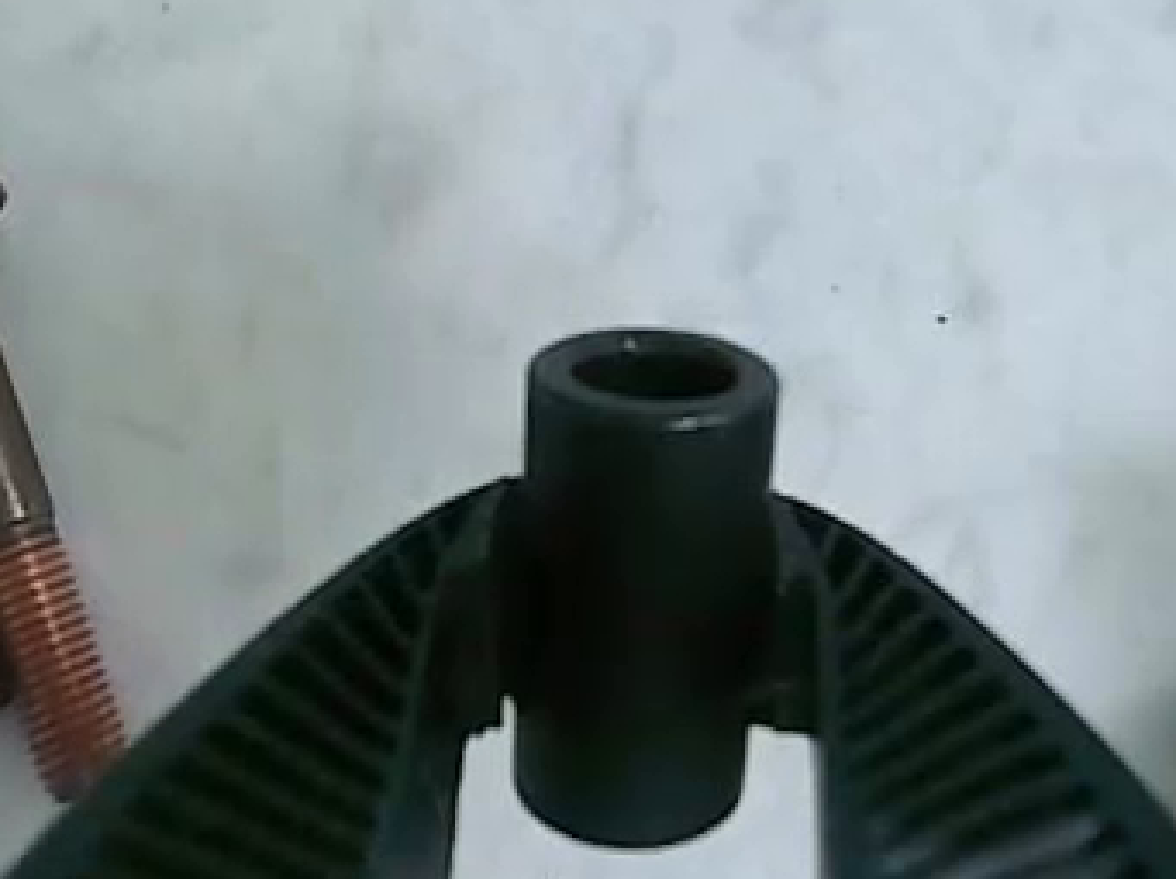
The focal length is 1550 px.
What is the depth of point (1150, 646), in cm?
19.5
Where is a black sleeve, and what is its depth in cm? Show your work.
Location: (653, 446)
Endpoints: (639, 329), (639, 846)
Size in the image = 846 - 329 = 517 px
Real size ~ 4.2 cm
Distance = focal length * real size / size in the image = 1550 * 4.2 / 517 = 12.6 cm
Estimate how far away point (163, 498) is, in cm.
18.0
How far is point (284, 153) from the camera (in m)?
0.193
